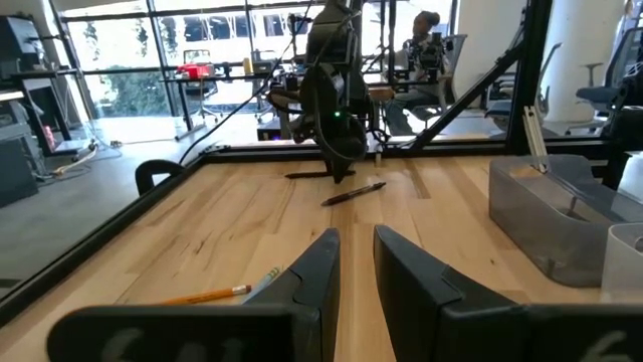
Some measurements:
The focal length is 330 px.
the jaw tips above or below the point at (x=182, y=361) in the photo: Above
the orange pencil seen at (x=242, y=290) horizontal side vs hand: Left
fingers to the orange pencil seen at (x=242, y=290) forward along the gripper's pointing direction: 20 cm
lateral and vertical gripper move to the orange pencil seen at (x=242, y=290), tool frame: 10 cm to the left; 17 cm down
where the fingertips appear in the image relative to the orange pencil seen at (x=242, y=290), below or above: Above
